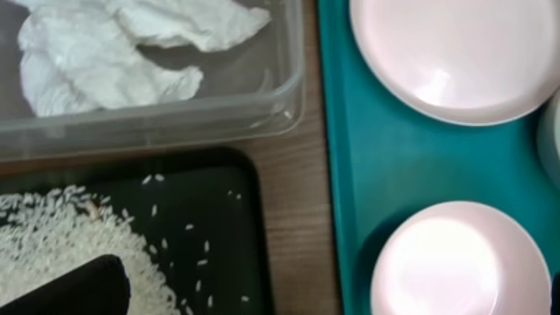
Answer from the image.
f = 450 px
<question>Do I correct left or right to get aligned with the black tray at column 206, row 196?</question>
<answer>Left</answer>
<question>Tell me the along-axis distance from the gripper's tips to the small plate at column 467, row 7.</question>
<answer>305mm</answer>
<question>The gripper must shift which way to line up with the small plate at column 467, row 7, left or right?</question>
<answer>Right</answer>
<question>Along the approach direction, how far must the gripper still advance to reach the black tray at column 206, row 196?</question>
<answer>196mm</answer>
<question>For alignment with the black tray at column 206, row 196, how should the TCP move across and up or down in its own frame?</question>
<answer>Left by 99mm, down by 118mm</answer>
